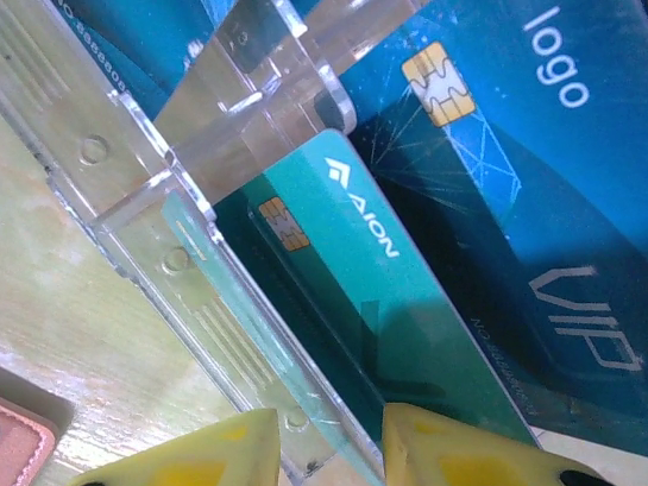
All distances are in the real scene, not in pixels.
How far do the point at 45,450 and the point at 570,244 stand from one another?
14.3 cm

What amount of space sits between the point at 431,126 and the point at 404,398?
5.5 centimetres

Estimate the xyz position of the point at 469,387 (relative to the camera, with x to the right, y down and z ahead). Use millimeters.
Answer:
(25, 25, 81)

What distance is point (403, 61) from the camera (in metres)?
0.070

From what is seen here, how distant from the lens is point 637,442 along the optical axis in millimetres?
82

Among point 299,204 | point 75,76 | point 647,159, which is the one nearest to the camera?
point 647,159

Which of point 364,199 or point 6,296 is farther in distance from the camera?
point 6,296

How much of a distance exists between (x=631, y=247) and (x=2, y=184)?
0.465 ft

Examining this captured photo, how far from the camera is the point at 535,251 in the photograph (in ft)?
0.241

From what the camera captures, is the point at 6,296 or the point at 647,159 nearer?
the point at 647,159

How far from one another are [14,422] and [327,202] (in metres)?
0.113

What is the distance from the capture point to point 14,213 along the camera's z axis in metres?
0.124

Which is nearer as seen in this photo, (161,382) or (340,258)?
(340,258)

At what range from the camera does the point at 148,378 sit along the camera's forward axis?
0.135 metres

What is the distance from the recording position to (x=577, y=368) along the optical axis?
8.2 cm

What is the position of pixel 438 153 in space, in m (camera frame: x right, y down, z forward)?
(0.019, -0.015, 0.076)

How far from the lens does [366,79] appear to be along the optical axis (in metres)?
0.077

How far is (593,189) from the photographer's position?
0.200 feet

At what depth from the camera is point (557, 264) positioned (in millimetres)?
72

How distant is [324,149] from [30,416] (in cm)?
11.7

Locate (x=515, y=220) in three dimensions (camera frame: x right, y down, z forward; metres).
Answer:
(0.030, -0.004, 0.072)

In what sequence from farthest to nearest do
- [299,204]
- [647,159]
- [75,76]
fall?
[75,76] → [299,204] → [647,159]

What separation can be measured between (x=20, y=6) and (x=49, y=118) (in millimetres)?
29
